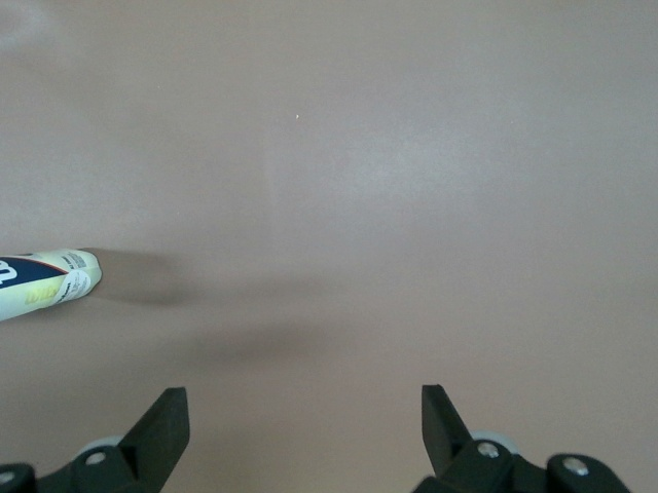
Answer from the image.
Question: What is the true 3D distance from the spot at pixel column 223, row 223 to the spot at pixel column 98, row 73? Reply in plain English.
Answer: Around 0.288 m.

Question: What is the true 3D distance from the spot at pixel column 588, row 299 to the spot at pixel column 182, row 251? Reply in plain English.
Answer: Around 0.624 m.

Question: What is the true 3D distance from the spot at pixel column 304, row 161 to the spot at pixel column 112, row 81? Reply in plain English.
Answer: Around 0.309 m.

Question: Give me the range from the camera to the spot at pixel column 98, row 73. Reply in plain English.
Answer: Roughly 0.584 m.

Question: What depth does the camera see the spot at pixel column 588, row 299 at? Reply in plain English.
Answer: Its depth is about 0.602 m.

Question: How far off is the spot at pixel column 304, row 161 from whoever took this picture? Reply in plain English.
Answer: About 0.591 m.

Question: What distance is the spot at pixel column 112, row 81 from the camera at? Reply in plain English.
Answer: Maybe 0.585 m.

